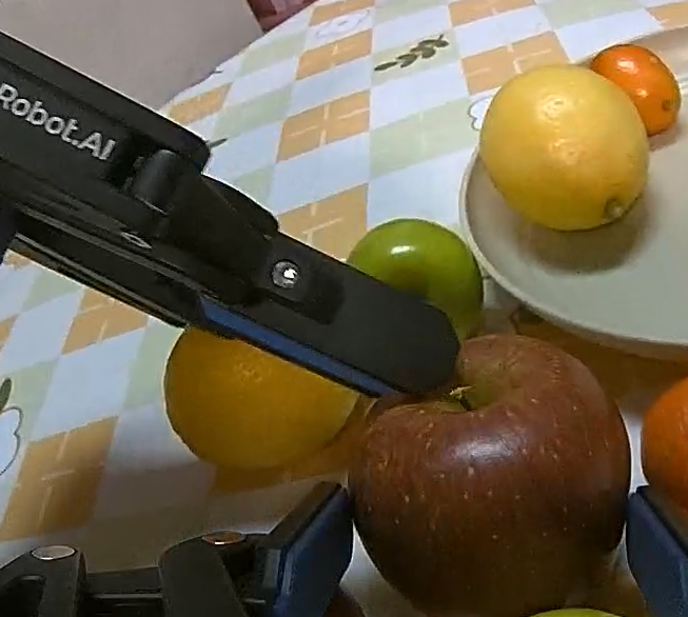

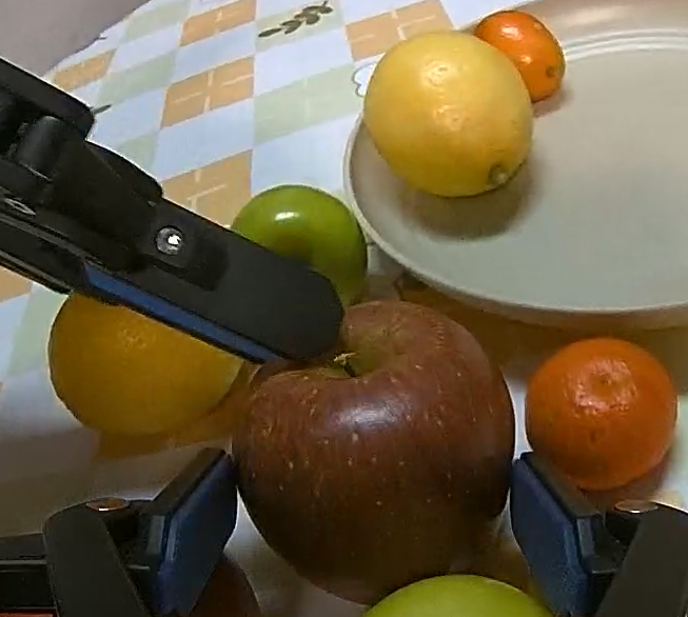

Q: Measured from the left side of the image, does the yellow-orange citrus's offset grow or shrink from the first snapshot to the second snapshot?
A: Shrink
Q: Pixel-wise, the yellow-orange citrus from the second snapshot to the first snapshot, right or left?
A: Right
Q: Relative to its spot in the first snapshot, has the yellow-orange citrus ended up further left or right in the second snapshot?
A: Left
